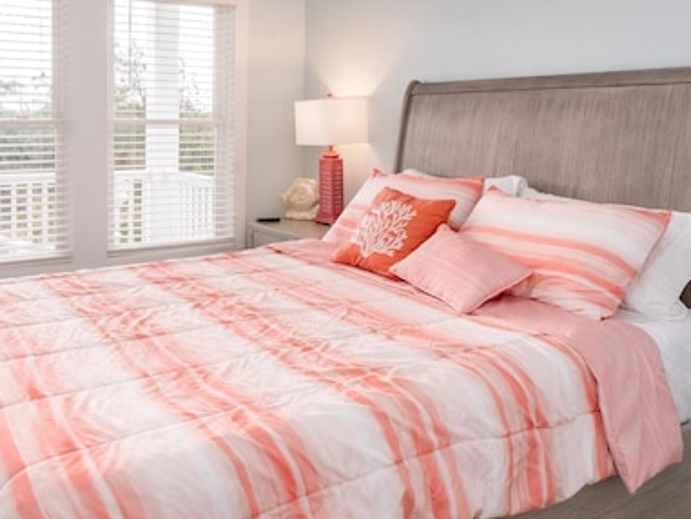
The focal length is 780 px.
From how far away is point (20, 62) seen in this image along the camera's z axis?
361cm

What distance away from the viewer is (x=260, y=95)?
4.46 metres

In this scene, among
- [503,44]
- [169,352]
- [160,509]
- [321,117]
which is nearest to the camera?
[160,509]

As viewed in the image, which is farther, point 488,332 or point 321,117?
point 321,117

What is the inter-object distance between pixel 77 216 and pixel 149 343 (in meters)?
2.08

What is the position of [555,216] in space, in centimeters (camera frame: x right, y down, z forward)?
(67, -14, 256)

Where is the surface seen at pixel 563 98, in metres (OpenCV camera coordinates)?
(0.81, -0.60, 3.01)

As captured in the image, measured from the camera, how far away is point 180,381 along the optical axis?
67.5 inches

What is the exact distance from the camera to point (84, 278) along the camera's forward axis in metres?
2.69

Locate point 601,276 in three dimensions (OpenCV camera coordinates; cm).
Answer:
(75, 5, 236)

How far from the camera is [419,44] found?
3786 mm

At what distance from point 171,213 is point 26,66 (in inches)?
42.1

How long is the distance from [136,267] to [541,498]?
172 cm

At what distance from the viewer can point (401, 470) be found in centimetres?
158

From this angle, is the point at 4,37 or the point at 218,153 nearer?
the point at 4,37

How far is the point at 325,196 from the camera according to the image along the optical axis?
165 inches

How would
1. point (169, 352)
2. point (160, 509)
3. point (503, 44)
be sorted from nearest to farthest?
1. point (160, 509)
2. point (169, 352)
3. point (503, 44)

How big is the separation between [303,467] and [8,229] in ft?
9.06

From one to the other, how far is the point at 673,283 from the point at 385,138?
1926mm

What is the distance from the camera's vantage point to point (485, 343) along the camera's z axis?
2040 millimetres

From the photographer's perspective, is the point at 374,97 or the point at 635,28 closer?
the point at 635,28

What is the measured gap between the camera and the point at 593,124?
2889mm

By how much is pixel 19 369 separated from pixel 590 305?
1.59 meters
